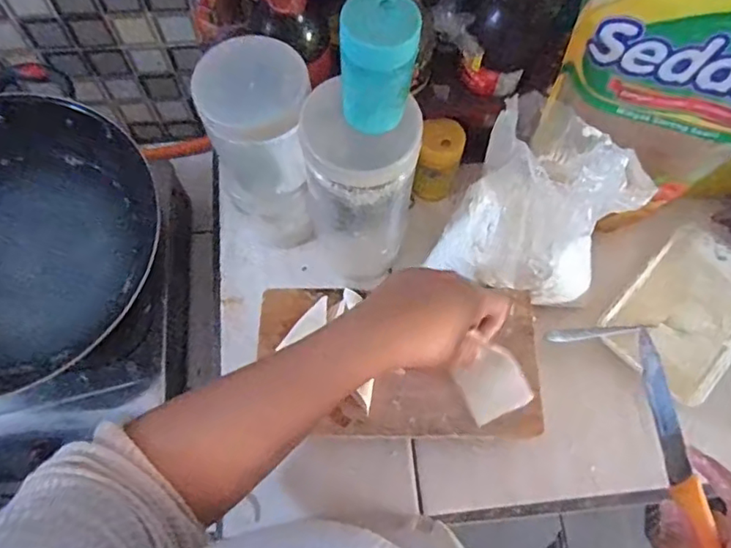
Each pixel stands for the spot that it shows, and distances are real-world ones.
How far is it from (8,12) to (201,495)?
0.597 m

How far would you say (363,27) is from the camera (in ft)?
1.112

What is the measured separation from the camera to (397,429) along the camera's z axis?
0.493 metres

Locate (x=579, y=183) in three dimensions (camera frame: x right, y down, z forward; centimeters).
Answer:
(16.0, -6.7, 43.1)

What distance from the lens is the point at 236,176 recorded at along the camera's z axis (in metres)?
0.528

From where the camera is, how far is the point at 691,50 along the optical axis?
42.8 centimetres

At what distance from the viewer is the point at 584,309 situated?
1.928 ft

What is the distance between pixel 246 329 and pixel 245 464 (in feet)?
0.702

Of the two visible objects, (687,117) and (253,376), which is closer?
(253,376)

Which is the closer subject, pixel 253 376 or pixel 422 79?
pixel 253 376

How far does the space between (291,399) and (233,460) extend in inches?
2.14

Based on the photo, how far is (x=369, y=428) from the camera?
49.4 cm

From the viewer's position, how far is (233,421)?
1.275 feet

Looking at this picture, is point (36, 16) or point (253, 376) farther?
point (36, 16)

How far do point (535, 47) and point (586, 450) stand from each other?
38.1cm

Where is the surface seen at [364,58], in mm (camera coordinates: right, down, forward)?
(-1, -131, 354)

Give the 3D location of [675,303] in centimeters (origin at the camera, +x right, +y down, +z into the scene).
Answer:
(31.3, 3.0, 58.4)

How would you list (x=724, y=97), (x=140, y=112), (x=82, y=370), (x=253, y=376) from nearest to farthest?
1. (x=253, y=376)
2. (x=724, y=97)
3. (x=82, y=370)
4. (x=140, y=112)

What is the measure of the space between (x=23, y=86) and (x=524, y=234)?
1.923 feet

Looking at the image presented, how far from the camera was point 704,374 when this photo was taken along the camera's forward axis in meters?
0.545

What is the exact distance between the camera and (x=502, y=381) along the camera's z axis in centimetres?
49.5

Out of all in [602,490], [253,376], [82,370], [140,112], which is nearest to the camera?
[253,376]

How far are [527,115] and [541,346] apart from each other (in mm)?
227
